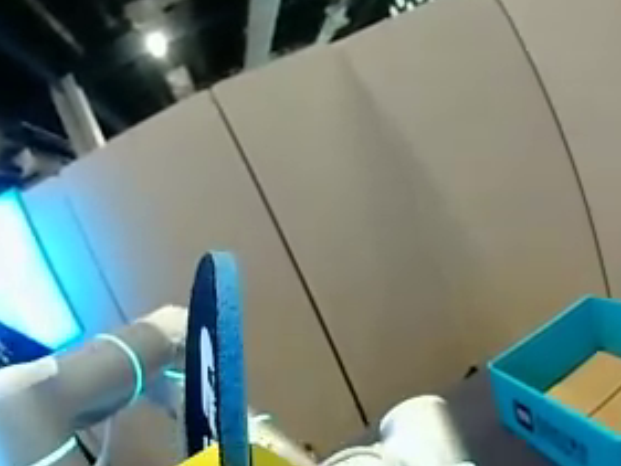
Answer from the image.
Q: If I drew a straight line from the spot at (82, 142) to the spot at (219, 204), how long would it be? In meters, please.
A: Approximately 3.71 m.
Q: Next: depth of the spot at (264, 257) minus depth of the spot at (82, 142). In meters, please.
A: Approximately -2.82 m.
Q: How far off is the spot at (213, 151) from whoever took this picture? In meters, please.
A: Approximately 1.93 m.
